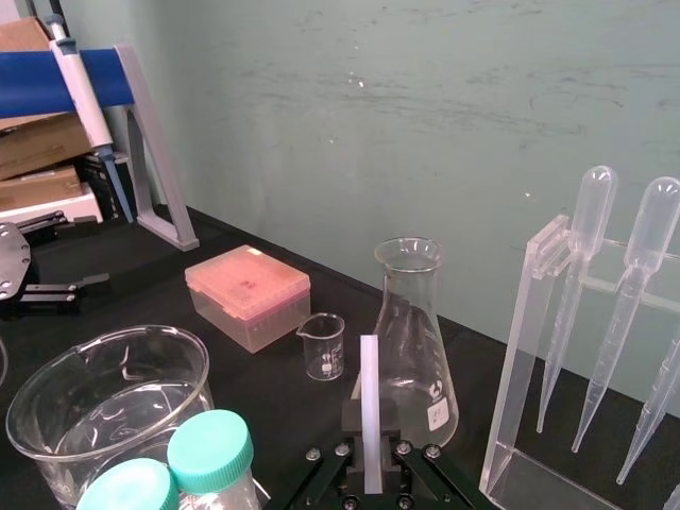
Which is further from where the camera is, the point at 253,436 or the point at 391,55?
the point at 391,55

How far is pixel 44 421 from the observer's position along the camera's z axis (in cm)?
21.5

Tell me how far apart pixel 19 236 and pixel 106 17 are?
53.29 inches

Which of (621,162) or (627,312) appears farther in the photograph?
(621,162)

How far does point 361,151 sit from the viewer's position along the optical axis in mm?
794

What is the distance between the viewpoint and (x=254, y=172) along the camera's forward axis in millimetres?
1078

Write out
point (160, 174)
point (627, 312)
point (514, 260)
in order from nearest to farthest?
point (627, 312) → point (160, 174) → point (514, 260)

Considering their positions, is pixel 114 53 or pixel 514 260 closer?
pixel 114 53

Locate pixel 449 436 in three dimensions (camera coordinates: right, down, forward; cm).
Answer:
(7.8, 13.0, 30.9)

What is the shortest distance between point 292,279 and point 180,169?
1118 millimetres

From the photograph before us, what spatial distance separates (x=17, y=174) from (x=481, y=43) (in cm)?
170.8

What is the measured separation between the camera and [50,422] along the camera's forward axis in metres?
0.220

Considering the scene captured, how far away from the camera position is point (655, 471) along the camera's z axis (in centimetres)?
28.8

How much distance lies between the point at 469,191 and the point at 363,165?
0.225 m

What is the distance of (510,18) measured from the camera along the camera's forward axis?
533 mm

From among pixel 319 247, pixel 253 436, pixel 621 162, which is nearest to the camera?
pixel 253 436

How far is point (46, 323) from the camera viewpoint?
479 mm

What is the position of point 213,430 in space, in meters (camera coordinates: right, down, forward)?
(-0.058, 0.074, 0.183)

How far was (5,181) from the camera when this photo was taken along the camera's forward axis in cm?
150.7

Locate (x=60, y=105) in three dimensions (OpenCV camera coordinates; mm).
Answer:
(-345, -190, 503)

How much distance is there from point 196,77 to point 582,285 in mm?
1156

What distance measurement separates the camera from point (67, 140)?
5.231 feet

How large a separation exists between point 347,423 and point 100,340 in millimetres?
180
